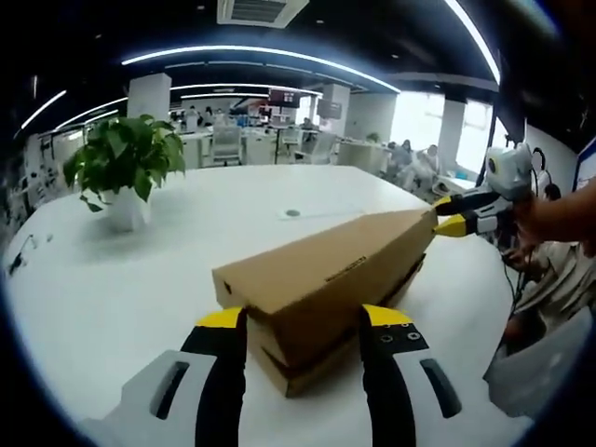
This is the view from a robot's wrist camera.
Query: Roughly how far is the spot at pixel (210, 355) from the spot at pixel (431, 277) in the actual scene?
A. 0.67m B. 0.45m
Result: B
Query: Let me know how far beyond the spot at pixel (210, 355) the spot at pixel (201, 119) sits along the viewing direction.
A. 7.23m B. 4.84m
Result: B
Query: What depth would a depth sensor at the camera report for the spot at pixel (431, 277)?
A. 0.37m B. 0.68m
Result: A
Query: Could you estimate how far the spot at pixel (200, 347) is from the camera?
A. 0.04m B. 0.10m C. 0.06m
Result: C
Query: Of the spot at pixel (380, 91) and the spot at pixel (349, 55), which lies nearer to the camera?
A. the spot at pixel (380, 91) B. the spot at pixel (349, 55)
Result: B
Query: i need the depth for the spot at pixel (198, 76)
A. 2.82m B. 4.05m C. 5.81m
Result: B
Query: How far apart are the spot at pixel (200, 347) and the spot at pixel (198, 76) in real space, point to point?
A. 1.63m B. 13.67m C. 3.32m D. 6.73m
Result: D
